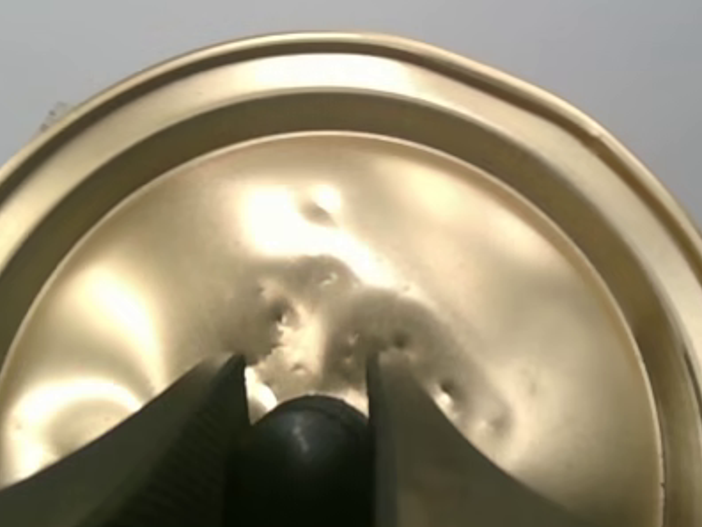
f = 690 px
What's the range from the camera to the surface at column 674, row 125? roughly 41.9 centimetres
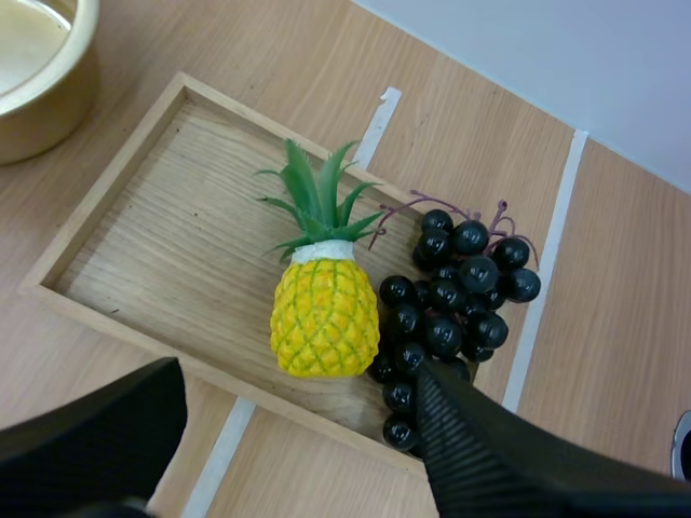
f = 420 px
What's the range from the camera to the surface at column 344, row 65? roughly 32.3 centimetres
